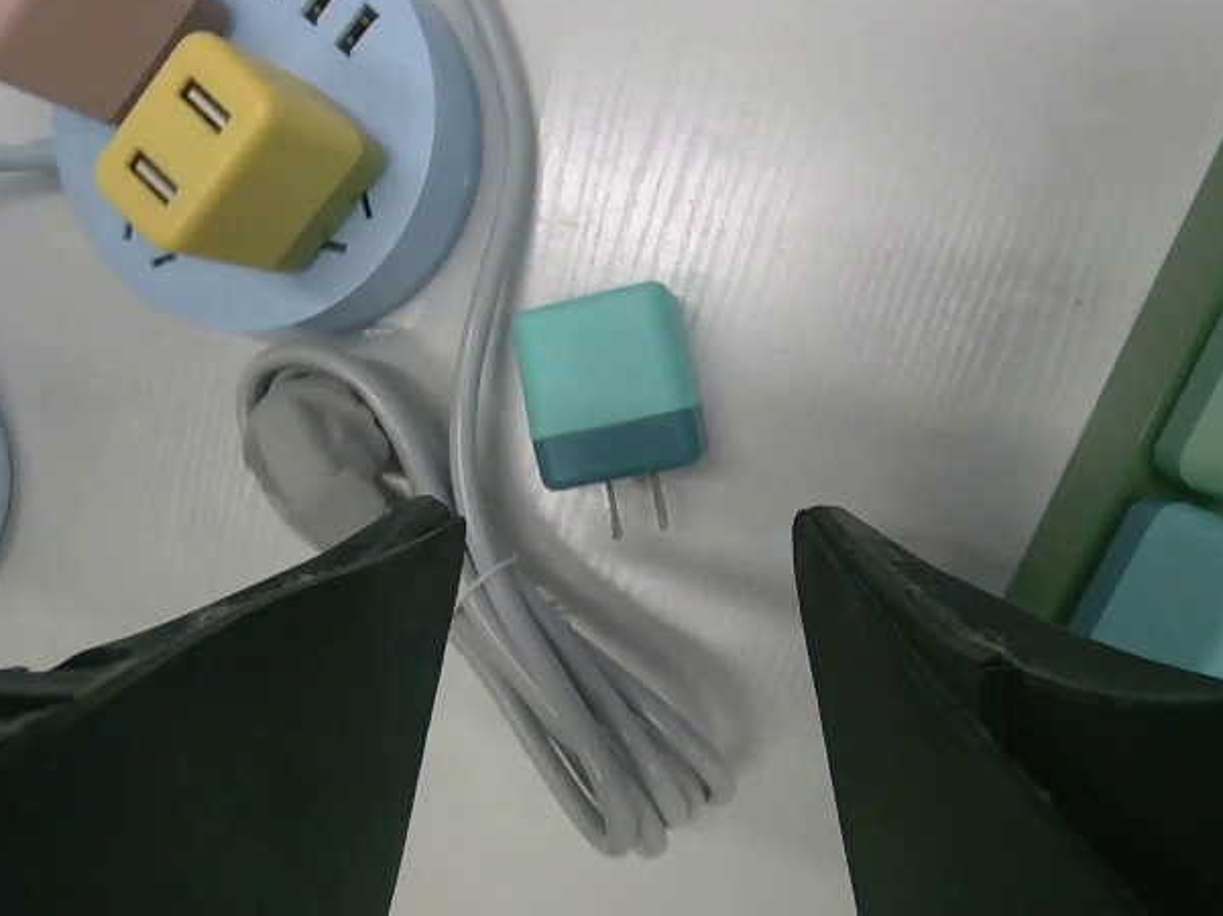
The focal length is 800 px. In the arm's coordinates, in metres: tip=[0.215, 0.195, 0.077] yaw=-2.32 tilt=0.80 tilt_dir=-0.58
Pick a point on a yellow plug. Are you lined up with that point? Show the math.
Yellow plug: pixel (233, 163)
Where the gripper would land if lowered straight down: (659, 483)
Offset right in the image ≈ -0.076 m
Offset up in the image ≈ 0.067 m
Image right, in the arm's axes = (cos(yaw), sin(yaw)) = (cos(-2.32), sin(-2.32)) = (-0.681, -0.732)
Image up, in the arm's axes = (-sin(yaw), cos(yaw)) = (0.732, -0.681)
Move = offset right × image right + offset up × image up = -0.076 × (-0.681, -0.732) + 0.067 × (0.732, -0.681) = (0.101, 0.010) m
Target = tip + move = (0.215, 0.195) + (0.101, 0.010) = (0.316, 0.205) m
Distance to move = √(0.101² + 0.010²) = 0.101 m
Lined up (within 0.02 m)? 0.101 ≥ 0.02, so no
